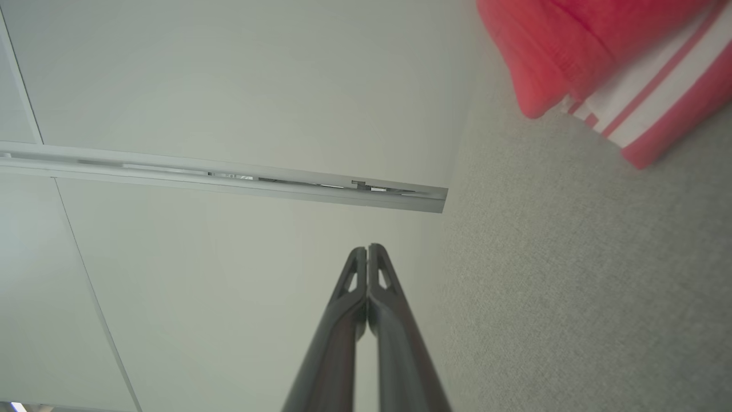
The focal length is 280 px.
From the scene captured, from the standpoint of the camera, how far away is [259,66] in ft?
1.619

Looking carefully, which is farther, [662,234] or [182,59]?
[182,59]

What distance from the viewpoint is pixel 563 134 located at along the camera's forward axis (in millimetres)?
195

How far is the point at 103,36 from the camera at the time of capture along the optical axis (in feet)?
1.501

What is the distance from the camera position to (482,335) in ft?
0.875

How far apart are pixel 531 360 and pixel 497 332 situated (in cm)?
4.6

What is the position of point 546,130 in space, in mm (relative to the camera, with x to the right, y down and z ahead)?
(138, -58, 213)

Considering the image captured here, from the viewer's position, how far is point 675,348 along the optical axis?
11.4 cm

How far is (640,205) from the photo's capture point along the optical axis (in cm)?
13.5

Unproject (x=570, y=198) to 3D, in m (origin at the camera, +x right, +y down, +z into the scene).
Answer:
(0.133, -0.005, 0.181)

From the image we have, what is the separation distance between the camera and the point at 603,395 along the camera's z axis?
0.466ft

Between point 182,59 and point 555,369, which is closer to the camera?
point 555,369

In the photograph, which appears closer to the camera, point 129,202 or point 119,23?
point 119,23

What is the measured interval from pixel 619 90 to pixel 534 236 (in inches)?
4.65

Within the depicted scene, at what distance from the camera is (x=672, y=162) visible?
0.122 meters

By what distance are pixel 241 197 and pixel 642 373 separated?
0.616 meters

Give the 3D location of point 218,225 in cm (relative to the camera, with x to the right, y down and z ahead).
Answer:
(-31.5, 4.3, 60.7)

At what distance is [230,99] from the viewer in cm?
51.2

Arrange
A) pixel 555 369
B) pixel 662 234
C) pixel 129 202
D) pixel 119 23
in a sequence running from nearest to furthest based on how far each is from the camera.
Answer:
pixel 662 234, pixel 555 369, pixel 119 23, pixel 129 202

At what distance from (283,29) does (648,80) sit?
509mm

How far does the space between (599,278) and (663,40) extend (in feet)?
0.385

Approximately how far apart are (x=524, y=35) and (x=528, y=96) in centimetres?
3.2

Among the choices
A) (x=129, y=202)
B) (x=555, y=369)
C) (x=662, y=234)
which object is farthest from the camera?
(x=129, y=202)
